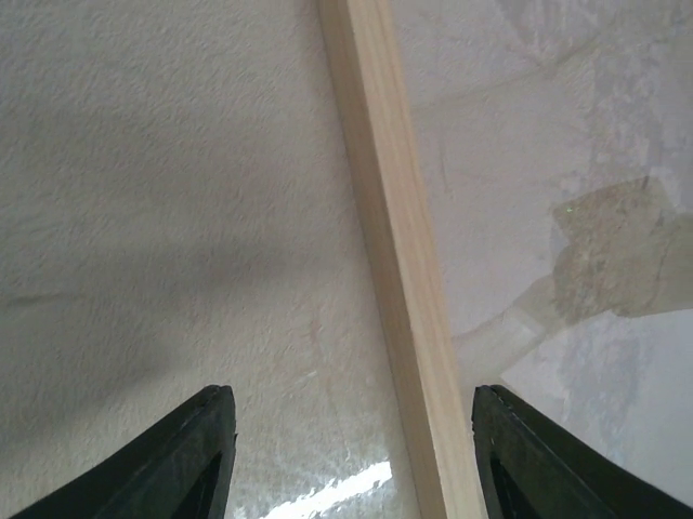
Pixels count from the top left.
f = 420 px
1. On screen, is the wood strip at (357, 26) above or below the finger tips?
In the photo, the wood strip at (357, 26) is above the finger tips.
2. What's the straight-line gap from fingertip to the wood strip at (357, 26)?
About 0.111 meters straight-line.
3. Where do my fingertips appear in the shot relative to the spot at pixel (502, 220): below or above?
The fingertips appear below the spot at pixel (502, 220) in the shot.
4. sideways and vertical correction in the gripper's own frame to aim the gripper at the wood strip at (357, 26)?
It's 0.001 meters to the right and 0.081 meters up in the gripper's frame.
